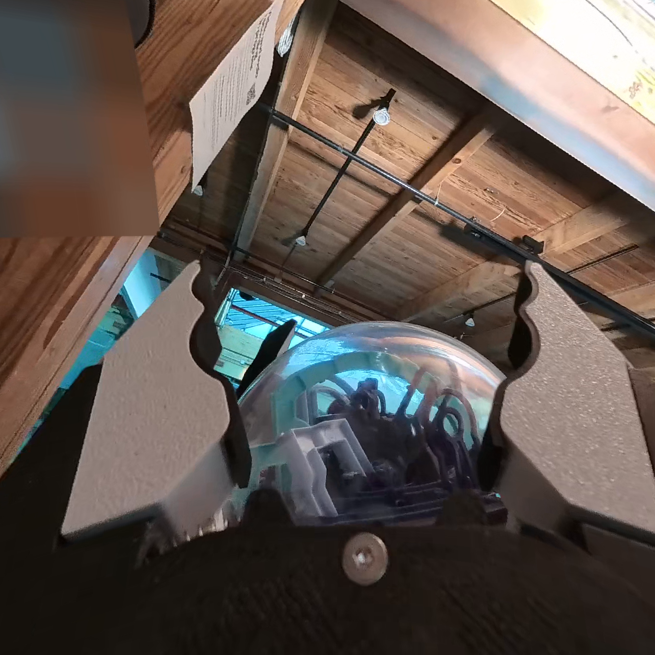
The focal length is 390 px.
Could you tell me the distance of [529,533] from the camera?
6.7cm

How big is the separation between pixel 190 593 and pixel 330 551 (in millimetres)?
17

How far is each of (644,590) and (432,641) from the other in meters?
0.030

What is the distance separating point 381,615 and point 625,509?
4.0 centimetres

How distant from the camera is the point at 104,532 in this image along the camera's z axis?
63 mm

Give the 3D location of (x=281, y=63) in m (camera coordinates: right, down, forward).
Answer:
(-0.313, -1.892, 2.616)

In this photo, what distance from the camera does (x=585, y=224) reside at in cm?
283.6

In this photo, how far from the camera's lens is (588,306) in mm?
3918

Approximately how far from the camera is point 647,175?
1.766m

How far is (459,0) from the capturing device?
54.10 inches

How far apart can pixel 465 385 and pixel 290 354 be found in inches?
3.27

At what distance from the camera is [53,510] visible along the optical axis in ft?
0.216

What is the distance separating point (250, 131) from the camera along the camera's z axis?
3388mm

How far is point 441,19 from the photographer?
1305 mm

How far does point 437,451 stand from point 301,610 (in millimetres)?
118

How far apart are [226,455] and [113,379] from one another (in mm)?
31

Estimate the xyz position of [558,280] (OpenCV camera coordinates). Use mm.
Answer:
(2091, -439, 3260)

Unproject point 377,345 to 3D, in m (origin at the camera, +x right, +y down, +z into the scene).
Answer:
(0.025, 0.007, 0.180)
